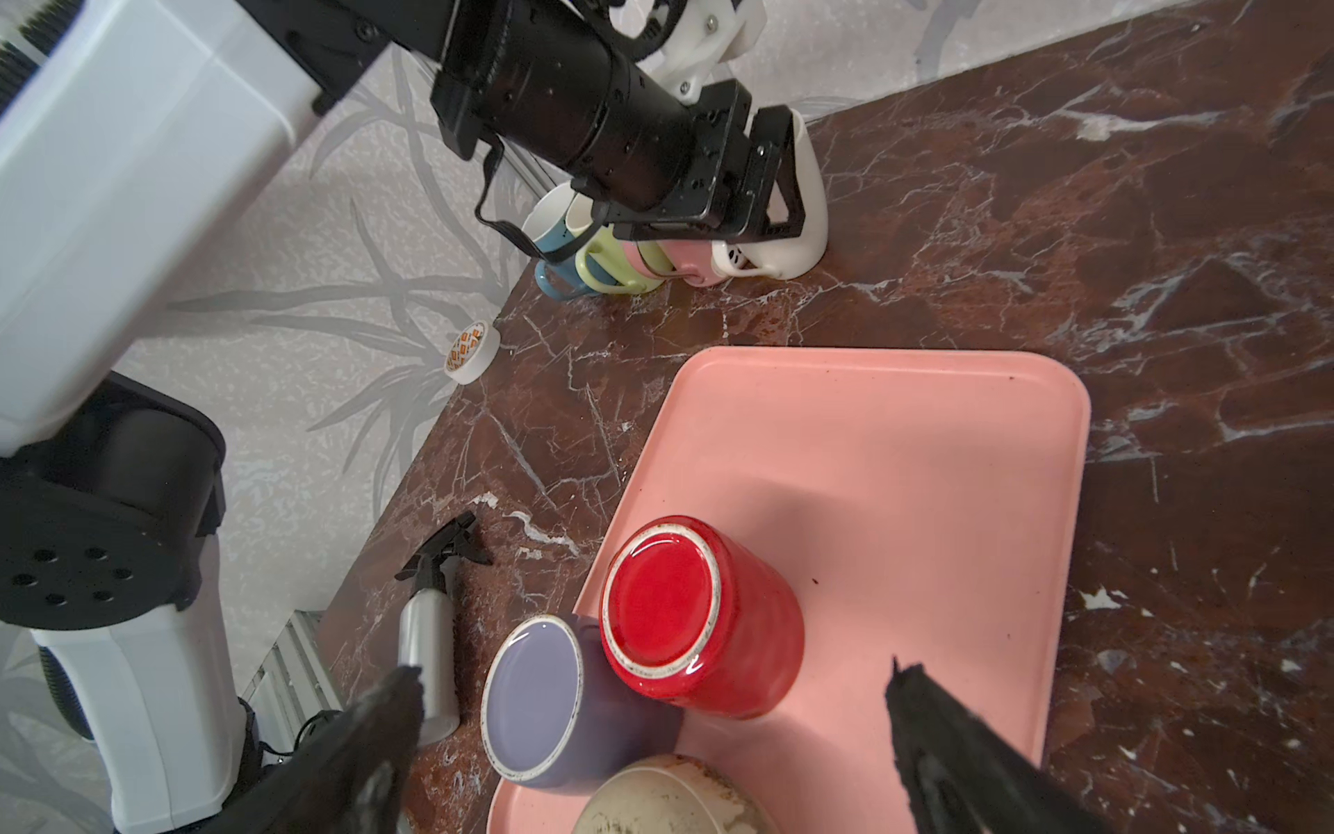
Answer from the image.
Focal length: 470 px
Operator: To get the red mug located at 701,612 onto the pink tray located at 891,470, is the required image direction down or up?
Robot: Up.
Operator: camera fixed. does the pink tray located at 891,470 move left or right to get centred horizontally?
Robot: Left.
